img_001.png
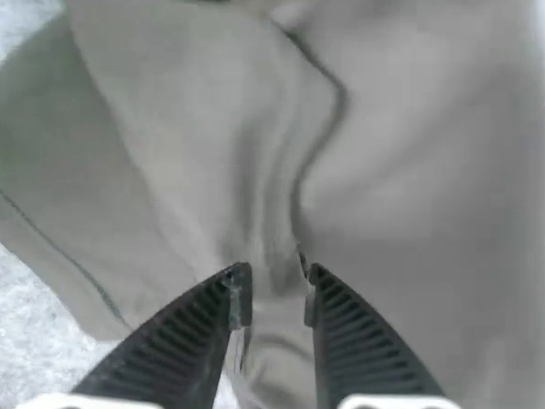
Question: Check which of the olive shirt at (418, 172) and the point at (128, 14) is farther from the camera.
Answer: The olive shirt at (418, 172)

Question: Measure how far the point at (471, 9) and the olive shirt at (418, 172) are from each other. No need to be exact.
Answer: 56 millimeters

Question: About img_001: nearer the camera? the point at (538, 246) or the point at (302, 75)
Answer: The point at (302, 75)

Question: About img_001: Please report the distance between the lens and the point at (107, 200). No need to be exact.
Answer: 162 millimeters

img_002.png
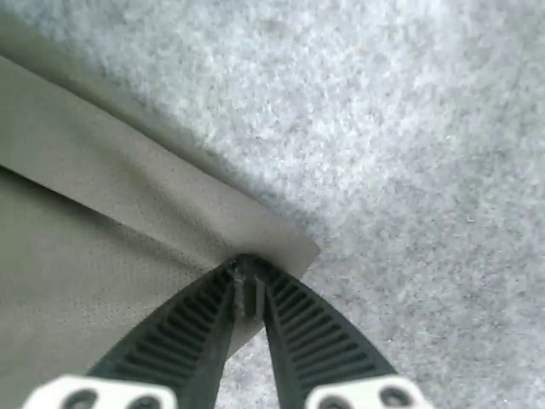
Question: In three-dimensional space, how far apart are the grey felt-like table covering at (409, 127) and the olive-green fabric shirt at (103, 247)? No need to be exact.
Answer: 97 millimeters

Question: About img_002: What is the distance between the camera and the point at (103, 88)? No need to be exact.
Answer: 103 millimeters

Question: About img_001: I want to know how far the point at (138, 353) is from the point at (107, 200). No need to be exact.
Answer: 88 millimeters

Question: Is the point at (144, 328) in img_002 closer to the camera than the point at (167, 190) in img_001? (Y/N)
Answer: Y

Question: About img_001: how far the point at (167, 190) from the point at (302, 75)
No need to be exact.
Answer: 65 millimeters

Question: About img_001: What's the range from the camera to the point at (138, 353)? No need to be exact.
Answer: 89 millimeters

